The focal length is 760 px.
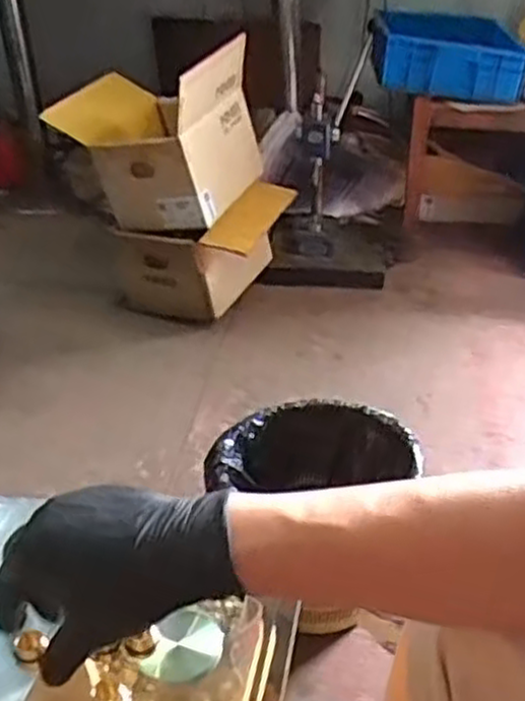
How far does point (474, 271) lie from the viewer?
2061mm

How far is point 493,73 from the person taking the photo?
1.897m

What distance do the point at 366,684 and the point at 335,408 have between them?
1.251 ft

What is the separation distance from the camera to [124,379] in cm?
162.4

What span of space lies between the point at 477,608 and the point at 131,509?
7.70 inches

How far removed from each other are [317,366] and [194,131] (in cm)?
55.5

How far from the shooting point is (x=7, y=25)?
7.991ft

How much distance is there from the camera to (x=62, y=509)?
414 millimetres

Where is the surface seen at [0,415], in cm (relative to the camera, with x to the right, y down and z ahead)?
(-49.8, 13.2, 153.1)

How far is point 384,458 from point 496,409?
0.546 meters

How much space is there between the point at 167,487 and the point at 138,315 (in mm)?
649

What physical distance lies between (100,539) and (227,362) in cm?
129.8

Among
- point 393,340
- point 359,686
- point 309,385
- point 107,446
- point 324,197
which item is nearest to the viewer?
point 359,686

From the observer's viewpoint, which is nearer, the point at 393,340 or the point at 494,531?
the point at 494,531

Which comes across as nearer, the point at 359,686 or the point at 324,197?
the point at 359,686

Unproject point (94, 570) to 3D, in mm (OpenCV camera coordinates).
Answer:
(-87, 115, 397)

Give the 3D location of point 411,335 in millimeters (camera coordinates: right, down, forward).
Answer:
(355, -32, 1798)

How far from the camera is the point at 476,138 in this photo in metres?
2.111

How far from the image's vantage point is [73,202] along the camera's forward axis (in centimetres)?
247.6

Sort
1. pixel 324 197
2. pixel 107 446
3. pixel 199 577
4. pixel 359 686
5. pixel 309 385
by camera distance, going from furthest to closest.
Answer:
pixel 324 197 > pixel 309 385 > pixel 107 446 > pixel 359 686 > pixel 199 577

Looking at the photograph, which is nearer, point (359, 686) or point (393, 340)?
point (359, 686)

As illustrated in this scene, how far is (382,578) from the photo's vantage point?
391 millimetres

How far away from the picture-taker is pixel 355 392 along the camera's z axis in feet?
5.249
